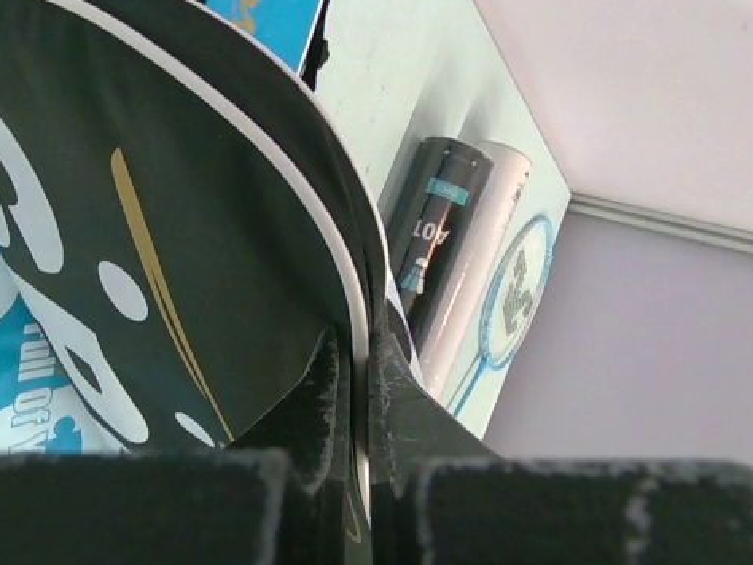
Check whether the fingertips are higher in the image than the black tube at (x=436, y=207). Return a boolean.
False
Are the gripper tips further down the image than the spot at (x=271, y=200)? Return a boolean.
True
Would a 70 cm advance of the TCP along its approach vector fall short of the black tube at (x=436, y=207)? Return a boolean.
False
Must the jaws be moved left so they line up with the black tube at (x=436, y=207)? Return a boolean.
False
